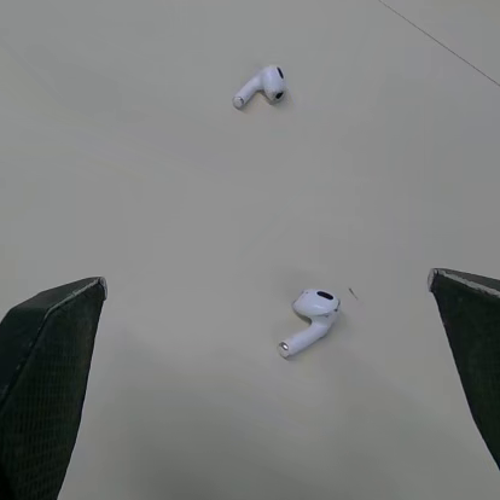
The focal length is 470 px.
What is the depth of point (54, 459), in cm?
7.3
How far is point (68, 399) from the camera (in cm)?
8.0
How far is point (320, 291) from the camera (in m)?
0.181
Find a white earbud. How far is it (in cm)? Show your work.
Position in the image: (269, 80)
Endpoints: (242, 89), (284, 82)
Apparent size = √((284 − 242)² + (89 − 82)²) = 43 px
Actual size ≈ 2.1 cm
Depth = focal length × actual size ÷ apparent size = 470 × 2.1 ÷ 43 = 23.0 cm
